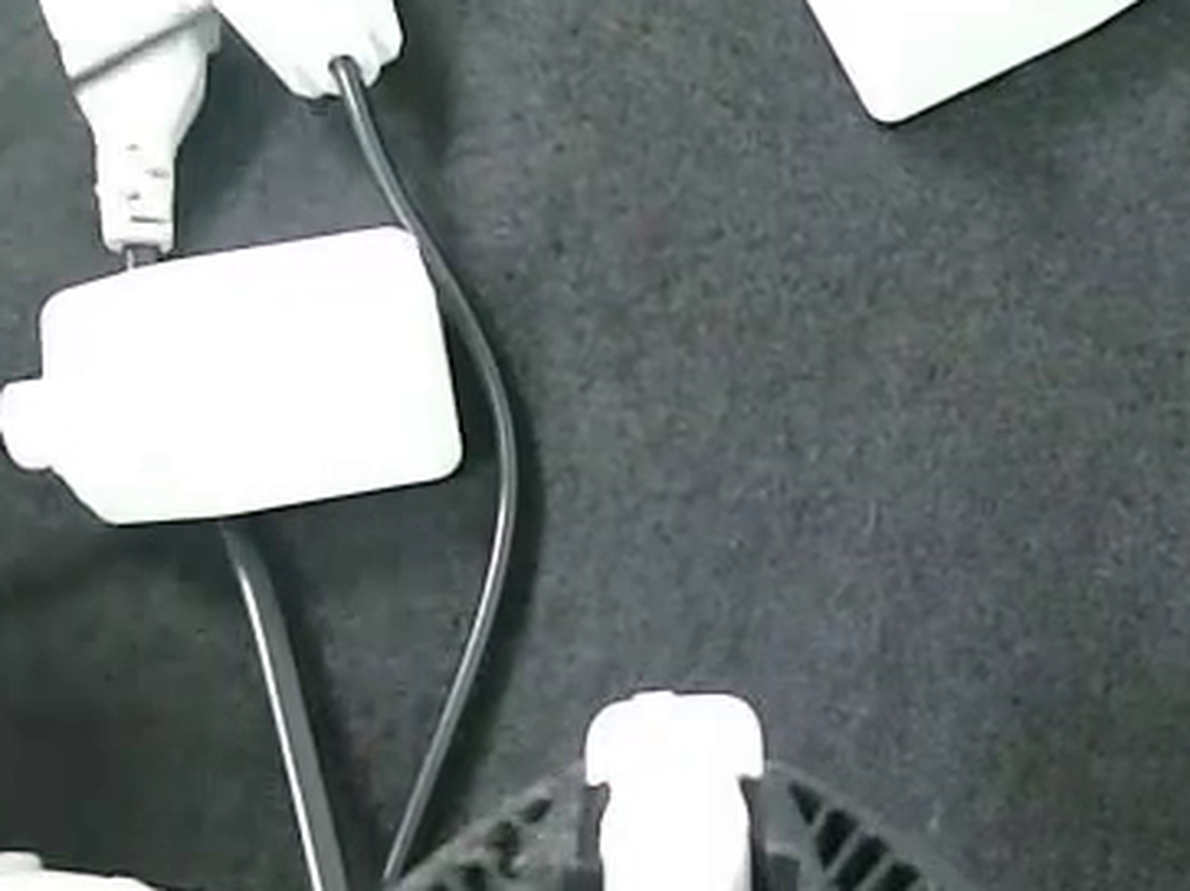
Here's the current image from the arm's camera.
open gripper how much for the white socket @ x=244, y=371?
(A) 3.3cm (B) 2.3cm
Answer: (A) 3.3cm
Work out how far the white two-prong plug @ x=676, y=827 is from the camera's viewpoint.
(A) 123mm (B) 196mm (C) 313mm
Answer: (A) 123mm
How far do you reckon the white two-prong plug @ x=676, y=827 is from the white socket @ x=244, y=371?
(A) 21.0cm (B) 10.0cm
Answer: (B) 10.0cm
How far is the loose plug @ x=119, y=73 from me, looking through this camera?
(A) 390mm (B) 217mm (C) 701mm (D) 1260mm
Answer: (B) 217mm
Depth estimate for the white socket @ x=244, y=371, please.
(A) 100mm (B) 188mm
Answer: (B) 188mm
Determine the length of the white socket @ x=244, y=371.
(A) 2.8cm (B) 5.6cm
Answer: (B) 5.6cm
